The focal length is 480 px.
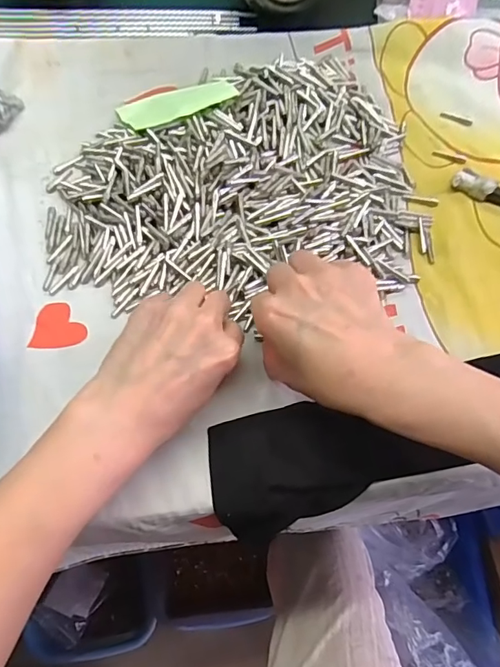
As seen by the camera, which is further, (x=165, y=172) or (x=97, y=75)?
(x=97, y=75)

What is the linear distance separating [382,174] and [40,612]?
0.880 metres

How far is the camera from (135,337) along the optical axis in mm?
269

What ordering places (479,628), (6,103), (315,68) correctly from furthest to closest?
(479,628) → (315,68) → (6,103)

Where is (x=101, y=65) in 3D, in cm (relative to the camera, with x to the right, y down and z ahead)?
(-13.9, -24.0, 48.4)

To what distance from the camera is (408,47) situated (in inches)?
20.38

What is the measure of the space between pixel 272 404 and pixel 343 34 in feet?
1.268

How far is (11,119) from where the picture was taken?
0.445m

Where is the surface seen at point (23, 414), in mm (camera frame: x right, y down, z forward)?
(-153, 55, 309)

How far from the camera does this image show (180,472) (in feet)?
0.974

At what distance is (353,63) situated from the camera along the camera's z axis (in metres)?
0.515

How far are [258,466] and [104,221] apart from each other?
226mm

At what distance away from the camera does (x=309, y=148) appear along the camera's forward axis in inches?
17.77

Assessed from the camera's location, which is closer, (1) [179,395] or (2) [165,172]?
(1) [179,395]

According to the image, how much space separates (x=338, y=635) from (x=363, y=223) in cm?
41.0

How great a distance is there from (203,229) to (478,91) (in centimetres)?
30.2

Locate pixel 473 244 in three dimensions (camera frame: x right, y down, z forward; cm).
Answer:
(17.4, -6.5, 41.0)

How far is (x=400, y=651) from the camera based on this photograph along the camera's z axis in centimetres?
64.3

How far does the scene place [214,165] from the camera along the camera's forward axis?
16.16 inches

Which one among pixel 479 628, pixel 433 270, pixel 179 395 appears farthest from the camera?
pixel 479 628

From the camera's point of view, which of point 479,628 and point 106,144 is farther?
point 479,628

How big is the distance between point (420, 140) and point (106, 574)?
0.873 metres

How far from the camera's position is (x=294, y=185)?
16.35 inches
